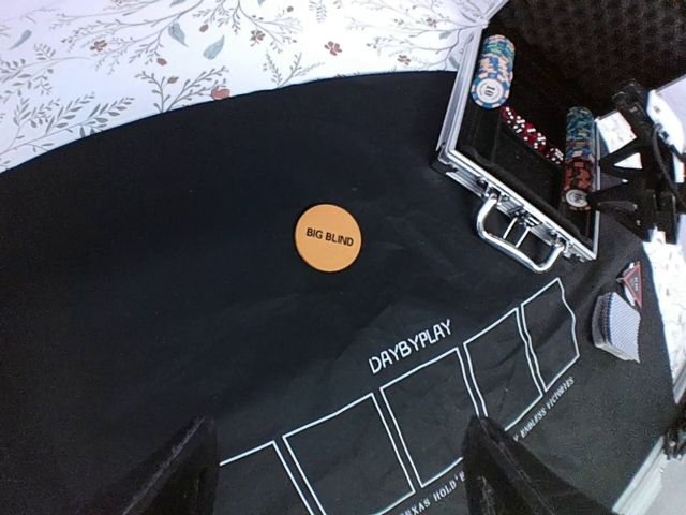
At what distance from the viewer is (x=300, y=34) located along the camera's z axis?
0.962ft

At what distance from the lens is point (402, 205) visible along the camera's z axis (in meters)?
0.285

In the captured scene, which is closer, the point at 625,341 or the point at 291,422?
the point at 291,422

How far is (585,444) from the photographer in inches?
12.05

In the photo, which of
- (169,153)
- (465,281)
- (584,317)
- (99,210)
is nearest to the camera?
(99,210)

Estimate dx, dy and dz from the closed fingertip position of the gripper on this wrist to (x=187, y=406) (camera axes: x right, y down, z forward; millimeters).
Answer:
(-98, 46, 113)

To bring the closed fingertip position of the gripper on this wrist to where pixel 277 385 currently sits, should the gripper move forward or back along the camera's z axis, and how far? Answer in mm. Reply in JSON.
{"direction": "forward", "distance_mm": 134}

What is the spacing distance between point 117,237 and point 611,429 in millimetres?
543

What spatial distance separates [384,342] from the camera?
0.842ft

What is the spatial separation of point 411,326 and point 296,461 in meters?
0.128

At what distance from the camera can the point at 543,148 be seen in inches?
13.74

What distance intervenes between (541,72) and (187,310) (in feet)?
1.424

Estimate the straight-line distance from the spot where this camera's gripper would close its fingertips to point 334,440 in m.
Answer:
0.159

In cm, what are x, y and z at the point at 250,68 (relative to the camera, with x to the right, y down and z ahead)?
(-7.4, -15.2, 27.0)

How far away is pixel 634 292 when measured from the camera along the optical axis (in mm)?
373

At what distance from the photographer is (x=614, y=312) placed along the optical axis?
325 millimetres

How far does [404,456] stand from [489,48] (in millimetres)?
393

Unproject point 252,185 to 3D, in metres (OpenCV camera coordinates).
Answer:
(-0.062, -0.048, 0.250)

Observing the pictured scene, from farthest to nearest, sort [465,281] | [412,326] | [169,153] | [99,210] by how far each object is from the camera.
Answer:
[465,281]
[412,326]
[169,153]
[99,210]

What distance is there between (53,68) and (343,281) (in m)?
0.304

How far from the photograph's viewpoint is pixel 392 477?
0.238 metres

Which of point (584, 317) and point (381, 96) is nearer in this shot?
point (381, 96)

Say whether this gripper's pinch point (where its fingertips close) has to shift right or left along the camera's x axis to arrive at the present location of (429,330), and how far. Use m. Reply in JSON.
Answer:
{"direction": "right", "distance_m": 0.068}

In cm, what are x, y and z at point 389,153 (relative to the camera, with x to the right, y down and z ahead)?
(4.1, -8.1, 29.1)

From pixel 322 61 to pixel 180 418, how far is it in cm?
30.2

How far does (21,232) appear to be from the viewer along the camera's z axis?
0.189 metres

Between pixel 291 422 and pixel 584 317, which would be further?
pixel 584 317
